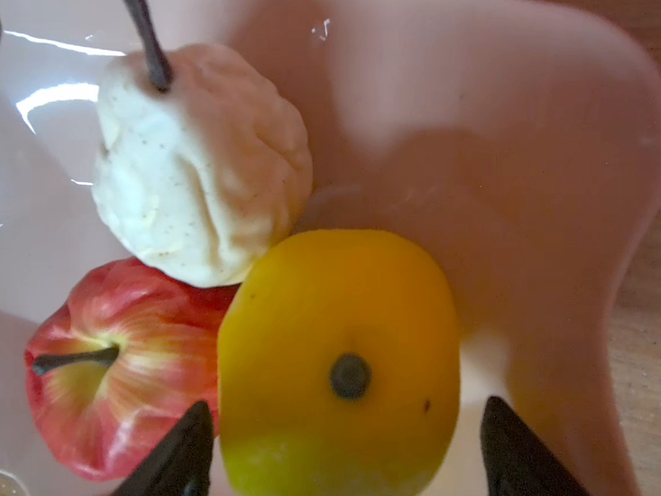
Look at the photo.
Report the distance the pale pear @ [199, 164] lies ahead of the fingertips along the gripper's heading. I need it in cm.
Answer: Around 1.9 cm forward.
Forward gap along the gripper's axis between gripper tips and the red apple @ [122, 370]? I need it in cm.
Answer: 1.5 cm along the approach axis.
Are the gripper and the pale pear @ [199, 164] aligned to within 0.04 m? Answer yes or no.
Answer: No.
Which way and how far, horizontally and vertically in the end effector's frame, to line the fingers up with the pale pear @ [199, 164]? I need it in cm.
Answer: The sideways and vertical offset from the gripper's axis to the pale pear @ [199, 164] is 3.2 cm to the left and 5.5 cm up.
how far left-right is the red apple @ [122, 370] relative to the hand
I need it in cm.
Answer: 6.2 cm to the left to line up with the red apple @ [122, 370].
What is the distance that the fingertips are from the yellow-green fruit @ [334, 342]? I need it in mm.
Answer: Around 35 mm, I'd say.
